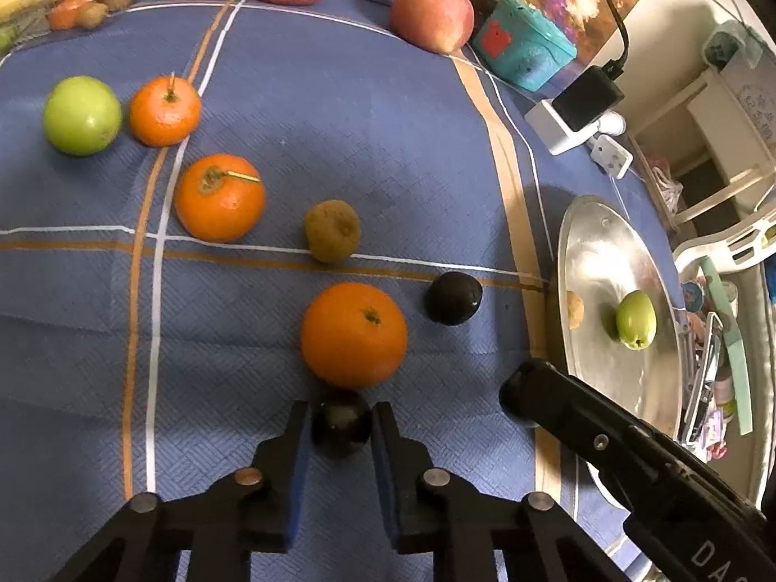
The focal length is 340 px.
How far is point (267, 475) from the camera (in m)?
0.083
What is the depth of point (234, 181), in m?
0.117
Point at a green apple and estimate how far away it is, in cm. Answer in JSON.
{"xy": [82, 116], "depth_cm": 10.4}
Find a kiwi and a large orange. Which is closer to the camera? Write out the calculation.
Kiwi: at (332, 231), depth ~ 13.6 cm
Large orange: at (353, 335), depth ~ 11.5 cm
Depths: 11.5 < 13.6
Closer: large orange
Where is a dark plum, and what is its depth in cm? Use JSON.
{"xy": [341, 423], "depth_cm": 11.8}
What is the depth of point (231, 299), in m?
0.135
